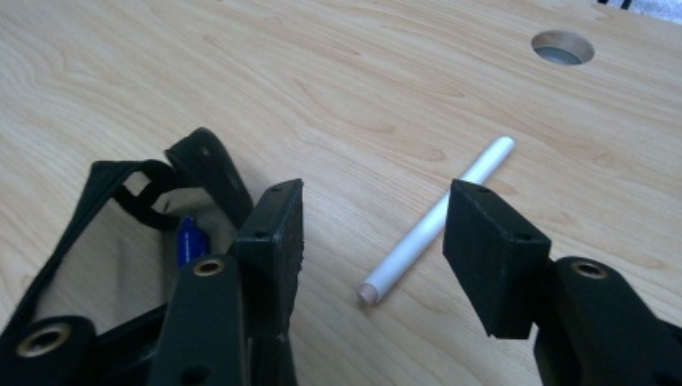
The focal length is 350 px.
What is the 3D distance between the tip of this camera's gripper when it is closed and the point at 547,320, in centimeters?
5.7

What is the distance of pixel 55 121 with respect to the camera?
0.921 feet

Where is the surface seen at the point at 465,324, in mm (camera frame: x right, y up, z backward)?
(65, -68, -181)

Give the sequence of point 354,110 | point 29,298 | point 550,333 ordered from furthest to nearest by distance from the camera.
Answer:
point 354,110 → point 29,298 → point 550,333

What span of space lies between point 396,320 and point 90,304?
171 millimetres

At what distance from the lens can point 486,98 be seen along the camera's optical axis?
0.884 feet

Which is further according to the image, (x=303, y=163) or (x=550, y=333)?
(x=303, y=163)

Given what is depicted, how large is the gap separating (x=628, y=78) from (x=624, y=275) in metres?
0.18

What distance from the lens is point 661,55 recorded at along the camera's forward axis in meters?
0.29

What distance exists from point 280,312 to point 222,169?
4.08 inches

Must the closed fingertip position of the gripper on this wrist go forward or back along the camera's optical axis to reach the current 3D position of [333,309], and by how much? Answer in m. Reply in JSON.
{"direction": "forward", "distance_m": 0.076}

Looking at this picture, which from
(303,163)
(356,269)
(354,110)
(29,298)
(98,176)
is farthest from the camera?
(354,110)

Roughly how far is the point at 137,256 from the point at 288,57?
20.3cm

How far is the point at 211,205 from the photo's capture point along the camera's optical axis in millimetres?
228

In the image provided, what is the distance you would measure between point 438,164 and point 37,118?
0.32m

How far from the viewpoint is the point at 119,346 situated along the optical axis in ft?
0.21

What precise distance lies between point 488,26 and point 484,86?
0.08 metres

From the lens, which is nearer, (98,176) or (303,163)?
(98,176)

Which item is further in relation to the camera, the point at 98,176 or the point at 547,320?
the point at 98,176

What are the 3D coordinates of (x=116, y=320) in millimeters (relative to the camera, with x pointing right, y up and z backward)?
(-123, -71, -191)

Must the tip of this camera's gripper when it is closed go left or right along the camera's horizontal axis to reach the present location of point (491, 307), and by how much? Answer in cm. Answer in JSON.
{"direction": "right", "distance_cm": 2.5}

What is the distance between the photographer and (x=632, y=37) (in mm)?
301

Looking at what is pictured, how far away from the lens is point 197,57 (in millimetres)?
318

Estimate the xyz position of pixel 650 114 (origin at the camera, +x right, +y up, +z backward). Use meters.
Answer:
(0.225, 0.056, -0.252)

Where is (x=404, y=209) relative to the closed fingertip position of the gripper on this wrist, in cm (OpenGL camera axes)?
(3.1, -0.4, -10.7)

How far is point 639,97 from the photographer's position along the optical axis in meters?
0.26

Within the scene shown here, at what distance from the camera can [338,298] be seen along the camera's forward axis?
0.19 metres
